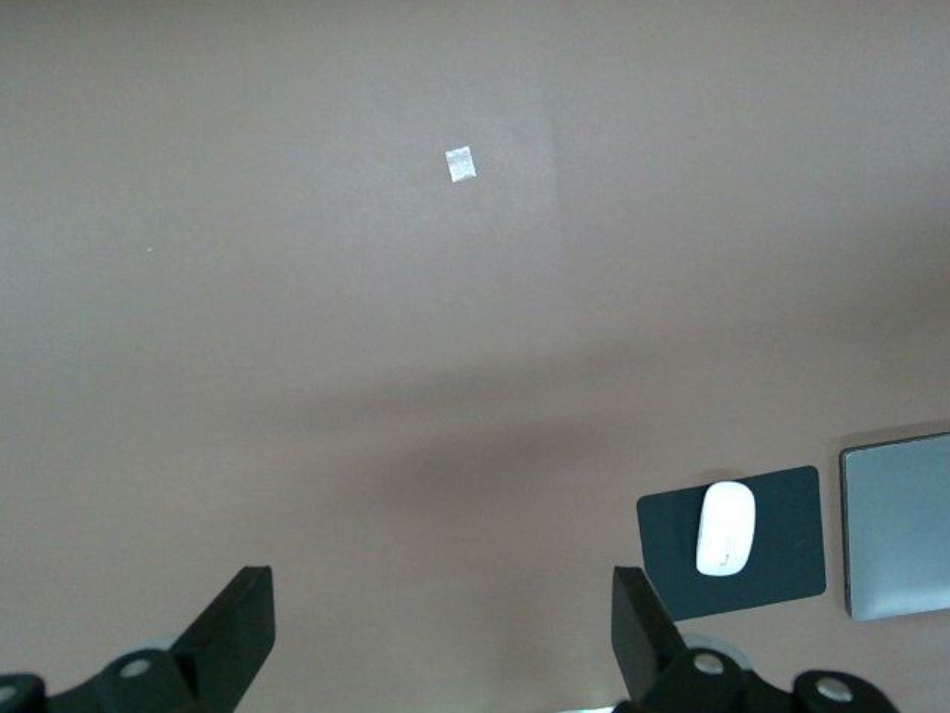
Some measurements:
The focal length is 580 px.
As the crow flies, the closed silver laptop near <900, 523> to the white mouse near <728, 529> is 0.205 m.
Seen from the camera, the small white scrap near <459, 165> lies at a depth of 0.568 m.
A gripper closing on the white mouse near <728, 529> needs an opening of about 0.062 m.
